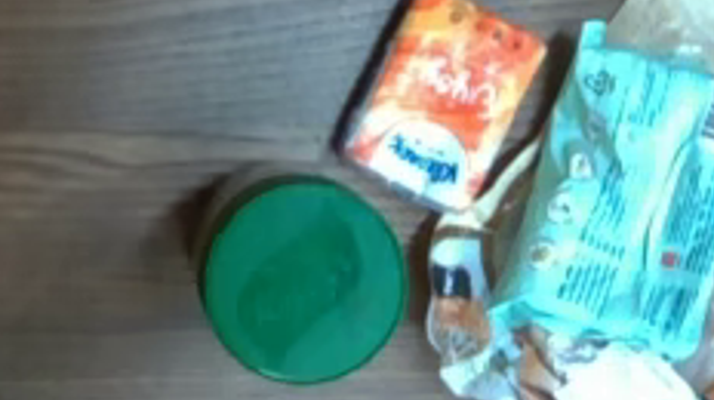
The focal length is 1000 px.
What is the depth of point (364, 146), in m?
0.380
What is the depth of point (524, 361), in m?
0.386
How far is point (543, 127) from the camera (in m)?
0.402
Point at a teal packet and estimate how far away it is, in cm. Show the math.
Location: (660, 130)
Endpoints: (589, 333), (682, 63)
Apparent size = √((682 − 589)² + (333 − 63)²) = 286 px
True size ≈ 10.7 cm
Depth = focal length × true size / apparent size = 1000 × 10.7 / 286 = 37.4 cm
